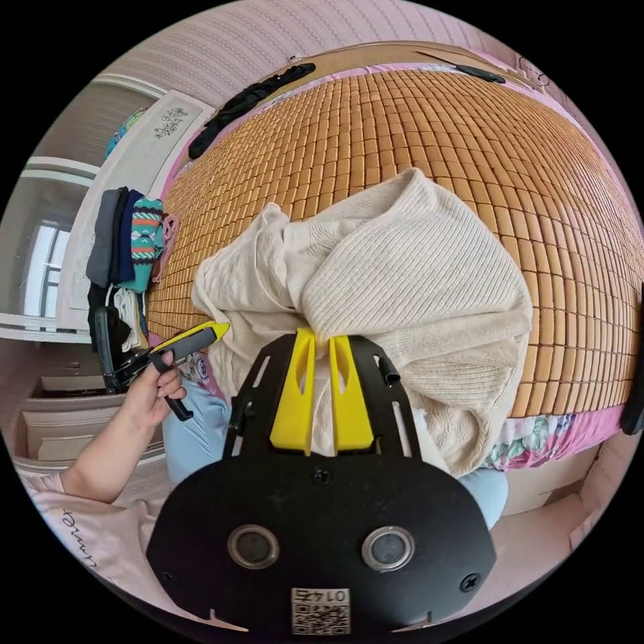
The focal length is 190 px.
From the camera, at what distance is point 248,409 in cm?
6.7

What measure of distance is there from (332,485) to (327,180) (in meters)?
0.33

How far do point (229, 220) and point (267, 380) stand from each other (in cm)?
37.9

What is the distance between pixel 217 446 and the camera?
0.33 meters

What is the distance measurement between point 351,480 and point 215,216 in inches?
19.75

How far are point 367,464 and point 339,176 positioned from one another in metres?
0.32

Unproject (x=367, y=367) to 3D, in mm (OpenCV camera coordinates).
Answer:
(21, 18, 86)

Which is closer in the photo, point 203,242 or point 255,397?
point 255,397

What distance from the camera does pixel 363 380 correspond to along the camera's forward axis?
8.0 cm

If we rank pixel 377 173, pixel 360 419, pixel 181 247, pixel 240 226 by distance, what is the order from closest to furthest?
pixel 360 419, pixel 377 173, pixel 240 226, pixel 181 247

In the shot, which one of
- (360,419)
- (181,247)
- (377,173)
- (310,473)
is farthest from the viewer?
(181,247)

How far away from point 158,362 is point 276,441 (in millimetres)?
247

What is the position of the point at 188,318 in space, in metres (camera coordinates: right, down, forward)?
(-0.304, -0.024, 0.358)

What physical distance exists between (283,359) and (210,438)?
0.40 m

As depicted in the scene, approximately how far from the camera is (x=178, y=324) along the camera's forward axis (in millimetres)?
386

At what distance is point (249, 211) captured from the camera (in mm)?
291

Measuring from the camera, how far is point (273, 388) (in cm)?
7.6

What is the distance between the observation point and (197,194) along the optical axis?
1.343 feet

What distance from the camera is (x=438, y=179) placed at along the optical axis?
150 millimetres

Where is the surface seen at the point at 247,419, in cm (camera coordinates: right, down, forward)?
(-2.9, 3.4, 6.4)

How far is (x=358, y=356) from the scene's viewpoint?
0.09 metres

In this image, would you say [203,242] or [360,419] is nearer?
[360,419]

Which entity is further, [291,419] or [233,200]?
[233,200]
